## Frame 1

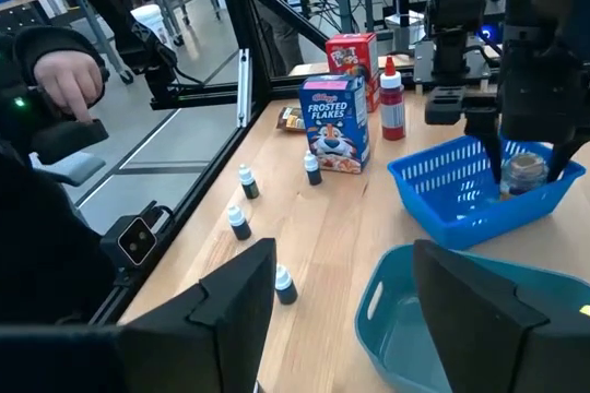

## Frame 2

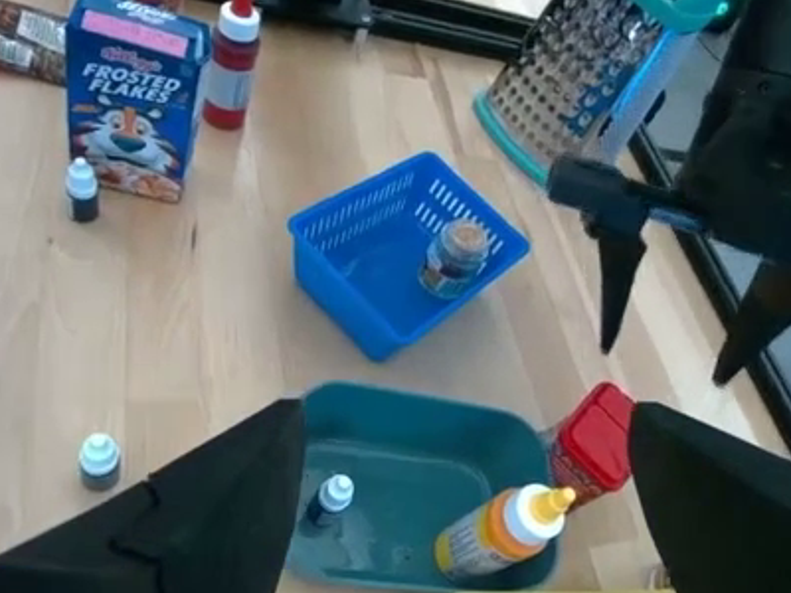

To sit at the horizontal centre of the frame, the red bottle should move right.
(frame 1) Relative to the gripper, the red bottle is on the right.
